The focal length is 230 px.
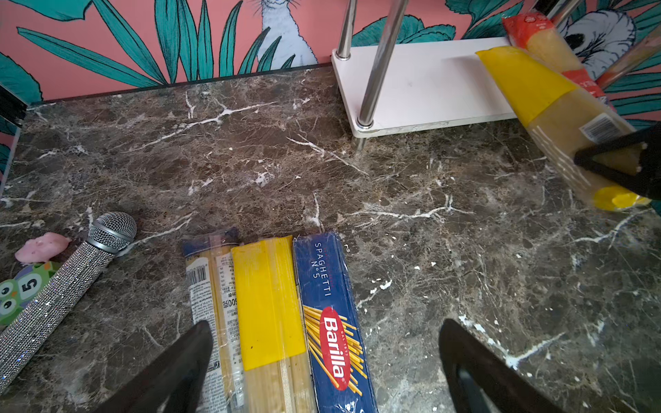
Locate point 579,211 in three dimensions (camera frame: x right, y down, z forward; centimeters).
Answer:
(47.0, 2.1, 42.5)

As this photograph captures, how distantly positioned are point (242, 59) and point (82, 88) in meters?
0.32

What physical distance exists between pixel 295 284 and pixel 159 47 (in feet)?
1.61

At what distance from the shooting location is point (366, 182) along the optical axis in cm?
42.1

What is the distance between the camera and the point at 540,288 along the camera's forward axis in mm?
364

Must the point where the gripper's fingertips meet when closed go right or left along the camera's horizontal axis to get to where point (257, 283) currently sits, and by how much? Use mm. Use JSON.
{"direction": "left", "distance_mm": 87}

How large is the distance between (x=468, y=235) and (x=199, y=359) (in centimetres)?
42.2

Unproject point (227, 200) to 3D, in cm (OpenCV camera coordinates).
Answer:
(-16.1, 0.1, 38.9)

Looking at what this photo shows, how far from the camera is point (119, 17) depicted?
0.40 m

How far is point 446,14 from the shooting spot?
1.841 ft

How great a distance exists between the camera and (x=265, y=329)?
0.928 ft

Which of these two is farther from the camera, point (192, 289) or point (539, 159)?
point (539, 159)

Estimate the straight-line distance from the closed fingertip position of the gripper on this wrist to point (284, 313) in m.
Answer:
0.22

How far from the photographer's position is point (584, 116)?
0.28 m

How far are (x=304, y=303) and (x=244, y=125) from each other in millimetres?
327

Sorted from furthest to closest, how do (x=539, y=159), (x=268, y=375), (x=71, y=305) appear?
(x=539, y=159)
(x=71, y=305)
(x=268, y=375)

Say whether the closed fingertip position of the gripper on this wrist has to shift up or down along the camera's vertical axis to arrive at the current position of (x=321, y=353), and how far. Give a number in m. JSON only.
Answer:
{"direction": "down", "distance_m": 0.123}

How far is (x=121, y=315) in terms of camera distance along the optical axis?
312mm

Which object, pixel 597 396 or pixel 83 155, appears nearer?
pixel 597 396

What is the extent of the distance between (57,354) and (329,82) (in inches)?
23.37

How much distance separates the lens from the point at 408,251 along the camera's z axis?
1.224ft

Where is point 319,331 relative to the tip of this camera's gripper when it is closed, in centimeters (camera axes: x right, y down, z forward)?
(-0.5, 10.2, 19.4)

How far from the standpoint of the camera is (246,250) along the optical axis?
1.065 feet

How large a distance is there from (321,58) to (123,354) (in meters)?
0.62

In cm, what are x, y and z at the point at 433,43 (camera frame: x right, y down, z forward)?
(23.2, -30.8, 48.9)

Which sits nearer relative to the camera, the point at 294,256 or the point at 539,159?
the point at 294,256

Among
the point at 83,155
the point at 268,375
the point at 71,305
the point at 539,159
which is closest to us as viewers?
the point at 268,375
